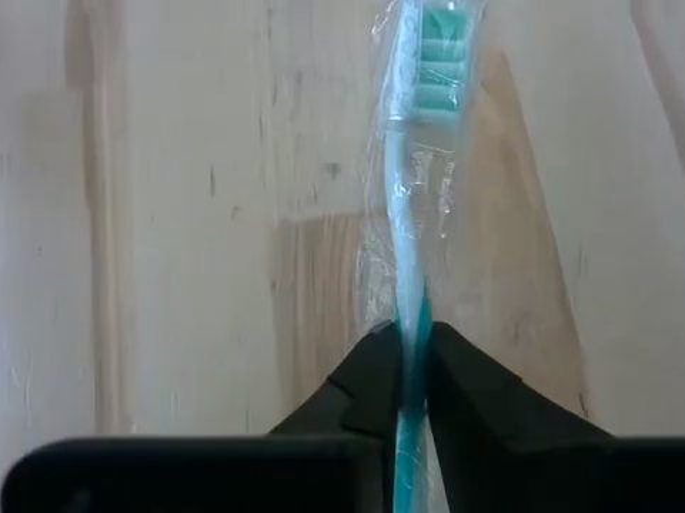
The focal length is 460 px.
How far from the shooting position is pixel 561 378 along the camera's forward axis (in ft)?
0.412

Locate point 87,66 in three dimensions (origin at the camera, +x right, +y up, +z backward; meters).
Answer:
(-0.090, 0.068, -0.169)

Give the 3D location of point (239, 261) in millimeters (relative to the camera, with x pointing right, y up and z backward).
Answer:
(-32, -2, -145)

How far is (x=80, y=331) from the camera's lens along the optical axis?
0.481 feet

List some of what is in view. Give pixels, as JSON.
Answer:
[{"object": "slim teal-and-white toothbrush", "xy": [404, 251]}]

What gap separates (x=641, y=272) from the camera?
129mm

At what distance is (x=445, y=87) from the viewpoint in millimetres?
134

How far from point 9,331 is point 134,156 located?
2.67 inches

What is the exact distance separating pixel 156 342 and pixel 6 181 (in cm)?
8.0

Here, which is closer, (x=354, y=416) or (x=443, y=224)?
(x=354, y=416)

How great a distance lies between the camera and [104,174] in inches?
6.21

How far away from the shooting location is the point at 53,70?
170 mm

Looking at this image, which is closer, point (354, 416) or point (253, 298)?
point (354, 416)

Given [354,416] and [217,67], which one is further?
[217,67]

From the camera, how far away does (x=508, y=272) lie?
0.134m

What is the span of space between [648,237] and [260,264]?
0.116 metres

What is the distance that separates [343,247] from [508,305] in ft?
0.170

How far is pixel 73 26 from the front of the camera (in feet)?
0.570
